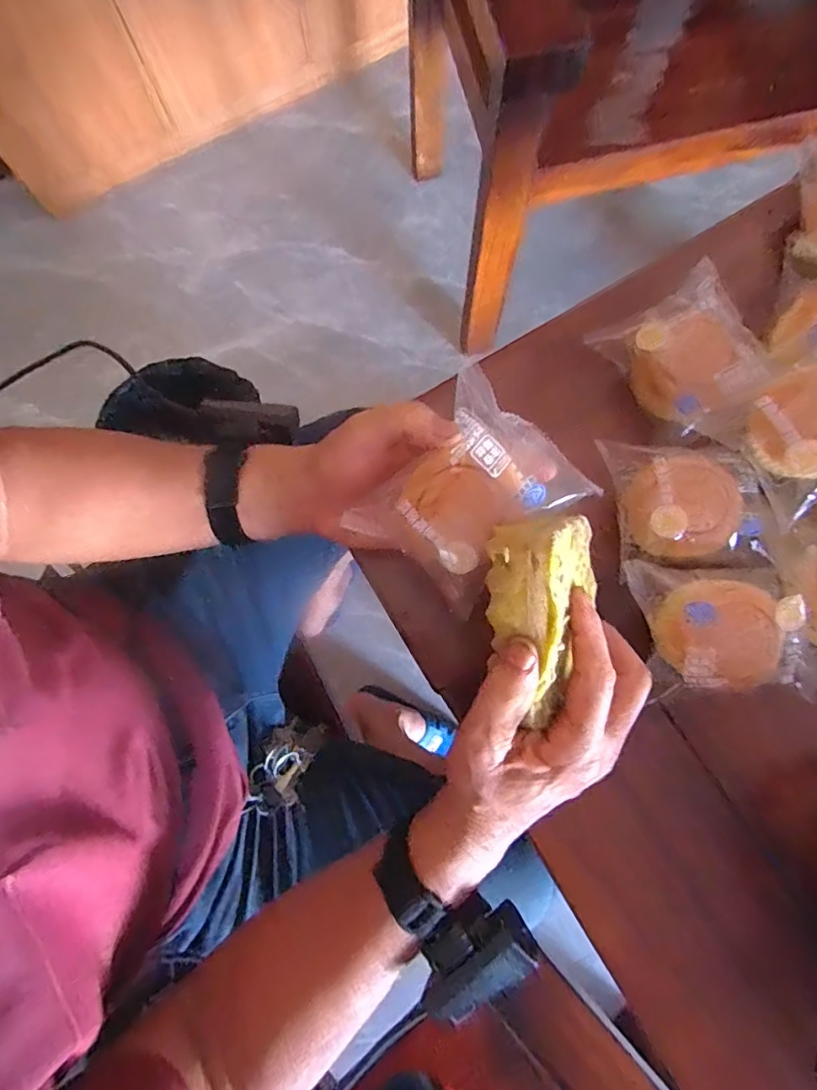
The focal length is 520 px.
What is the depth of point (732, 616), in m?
0.310
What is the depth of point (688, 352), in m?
0.339
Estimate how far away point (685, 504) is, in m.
0.334
